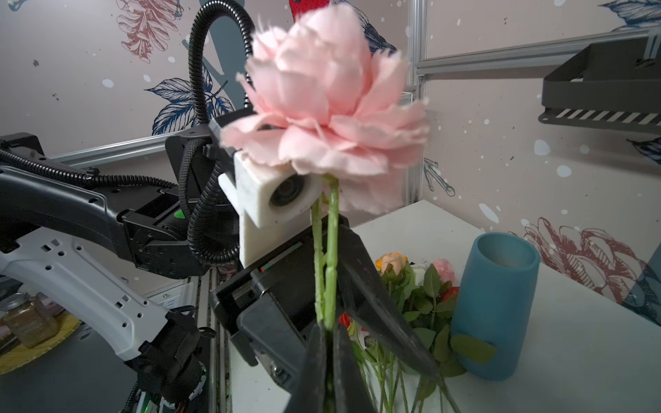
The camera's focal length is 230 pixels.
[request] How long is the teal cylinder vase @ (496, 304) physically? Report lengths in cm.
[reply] 22.0 centimetres
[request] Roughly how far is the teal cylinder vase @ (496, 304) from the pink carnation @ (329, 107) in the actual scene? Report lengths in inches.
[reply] 14.0 inches
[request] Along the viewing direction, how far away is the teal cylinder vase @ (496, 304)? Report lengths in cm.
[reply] 30.3 centimetres
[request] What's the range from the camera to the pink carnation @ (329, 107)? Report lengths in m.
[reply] 0.066 metres
